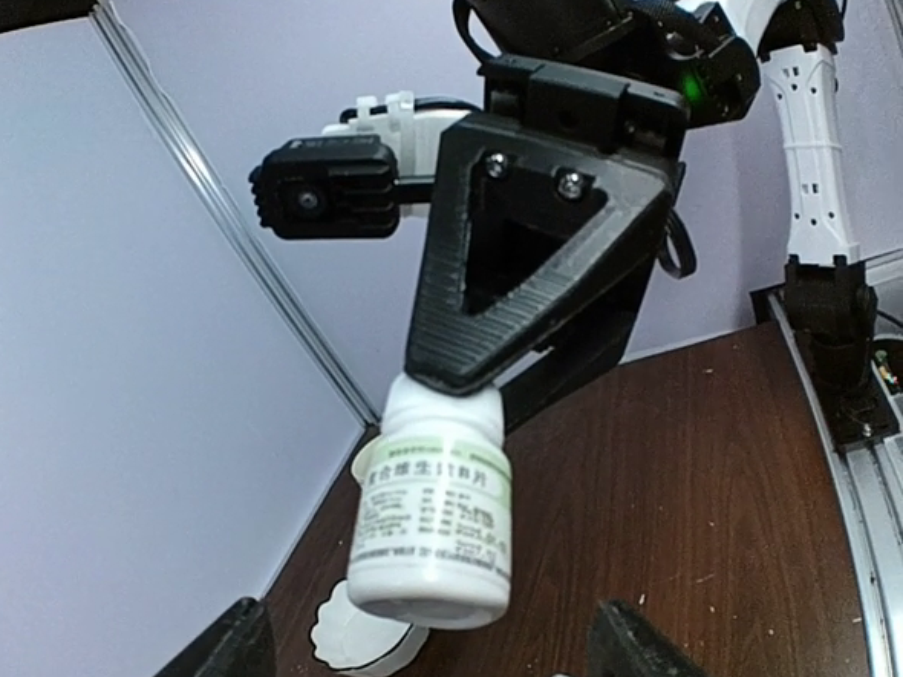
<question>What vertical offset, in the gripper frame, lies between the white bottle and the gripper's approach axis? Measure in metres.</question>
<answer>0.027 up</answer>
<question>The white bottle is how far from the camera? Measure in metres. Leave out the unit.</question>
<answer>0.081</answer>
